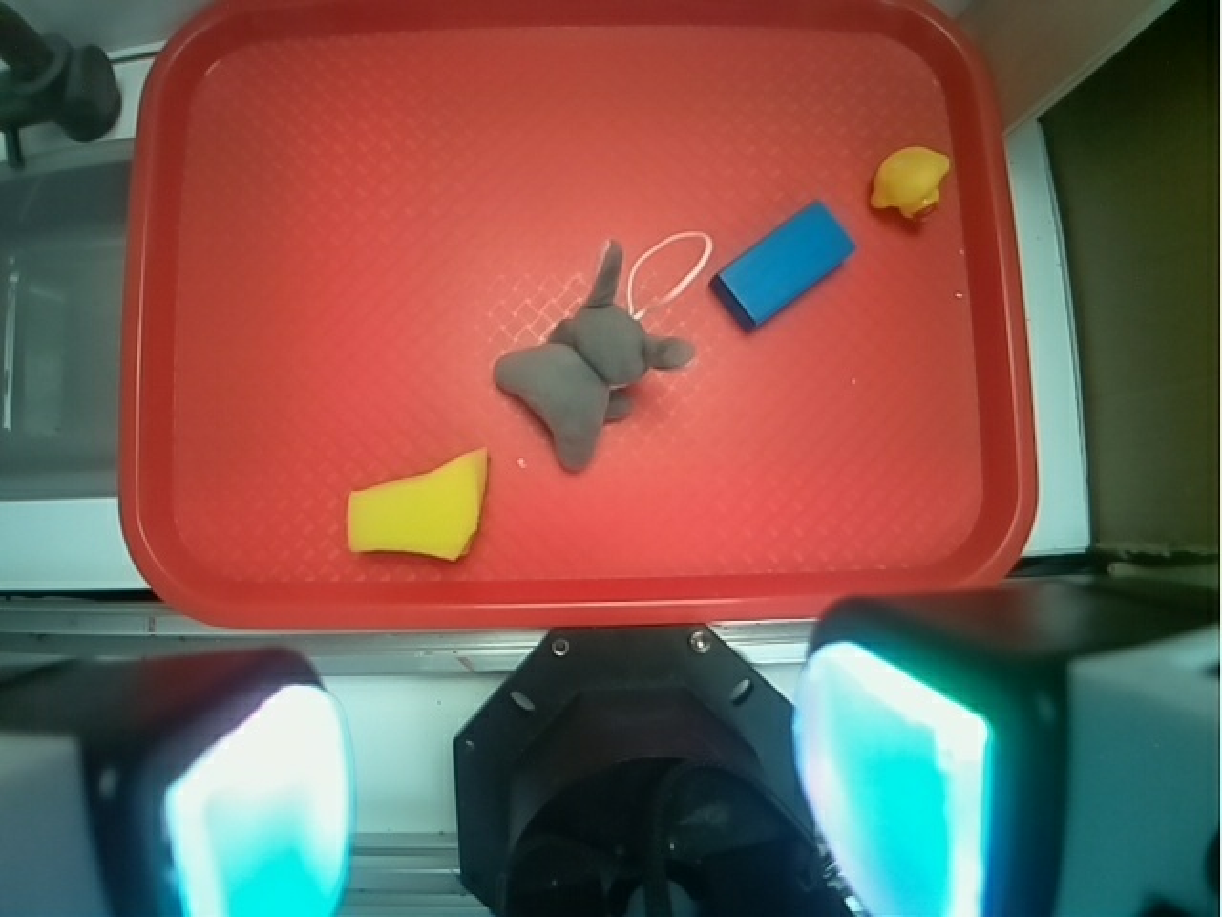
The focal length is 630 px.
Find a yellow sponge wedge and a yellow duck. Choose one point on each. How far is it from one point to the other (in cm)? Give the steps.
Yellow sponge wedge: at (421, 511), depth ≈ 25.7 cm
Yellow duck: at (913, 180), depth ≈ 26.7 cm
Difference in the image plane ≈ 25.6 cm
Depth difference = 26.7 − 25.7 = 1.0 cm
Distance = √(difference in the image plane² + depth difference²) = √(25.6² + 1.0²) = 25.6 cm
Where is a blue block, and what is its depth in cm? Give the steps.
Position in the image: (783, 264)
Edges: (730, 307), (839, 223)
Apparent span = √((839 − 730)² + (307 − 223)²) = 138 px
Real span ≈ 6.3 cm
Depth = focal length × real span / apparent span = 630 × 6.3 / 138 = 28.8 cm
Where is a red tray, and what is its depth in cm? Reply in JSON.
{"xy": [573, 595], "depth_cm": 27.0}
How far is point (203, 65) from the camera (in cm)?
28.8
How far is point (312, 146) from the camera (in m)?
0.289
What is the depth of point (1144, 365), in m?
0.264
